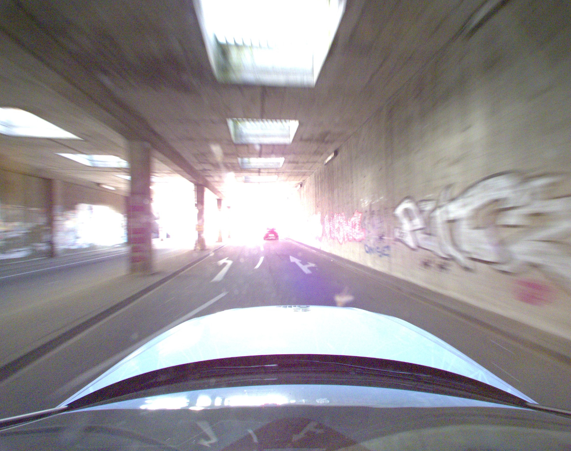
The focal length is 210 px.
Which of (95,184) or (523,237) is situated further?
(95,184)

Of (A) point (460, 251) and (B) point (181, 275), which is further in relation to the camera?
(B) point (181, 275)

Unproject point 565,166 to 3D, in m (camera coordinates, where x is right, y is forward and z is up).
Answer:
(3.41, 2.64, 0.70)

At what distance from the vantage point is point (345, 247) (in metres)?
9.27

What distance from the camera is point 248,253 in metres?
12.9

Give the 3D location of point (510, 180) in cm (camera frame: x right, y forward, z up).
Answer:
(331, 319, 64)

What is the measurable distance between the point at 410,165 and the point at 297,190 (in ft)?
47.0

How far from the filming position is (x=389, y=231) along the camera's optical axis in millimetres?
6187

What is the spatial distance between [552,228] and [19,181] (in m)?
19.0

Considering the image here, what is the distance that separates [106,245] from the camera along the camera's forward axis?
55.0ft

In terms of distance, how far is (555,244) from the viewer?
2705 mm

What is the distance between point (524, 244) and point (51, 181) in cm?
1956

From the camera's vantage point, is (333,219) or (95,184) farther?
(95,184)

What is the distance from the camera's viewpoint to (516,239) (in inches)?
123

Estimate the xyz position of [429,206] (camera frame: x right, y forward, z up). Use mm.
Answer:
(3096, 4714, 381)

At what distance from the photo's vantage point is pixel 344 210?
30.7 feet

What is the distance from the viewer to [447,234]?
428 centimetres

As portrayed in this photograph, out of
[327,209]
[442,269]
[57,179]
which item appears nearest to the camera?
[442,269]

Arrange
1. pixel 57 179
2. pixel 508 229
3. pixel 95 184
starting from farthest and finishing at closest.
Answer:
1. pixel 95 184
2. pixel 57 179
3. pixel 508 229

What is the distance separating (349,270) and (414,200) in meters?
3.40

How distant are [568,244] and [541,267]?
0.41 m

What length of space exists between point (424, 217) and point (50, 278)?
11.7 m

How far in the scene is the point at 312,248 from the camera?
47.2 ft
